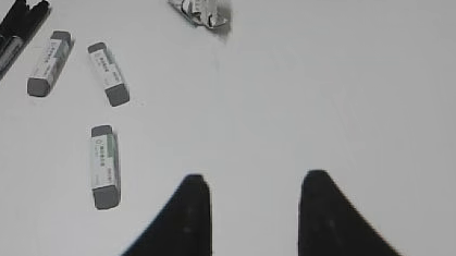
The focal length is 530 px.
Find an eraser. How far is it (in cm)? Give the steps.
Position in the image: (103, 145)
Opposite edges: (90, 168), (117, 166)
Size in pixels = sqrt((117 - 90)^2 + (168 - 166)^2) = 27 px
Actual size: about 1.8 cm
Distance from the camera = focal length * actual size / size in pixels = 530 * 1.8 / 27 = 35.3 cm
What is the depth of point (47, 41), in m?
0.451
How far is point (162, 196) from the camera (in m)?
0.360
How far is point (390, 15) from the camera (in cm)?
45.4
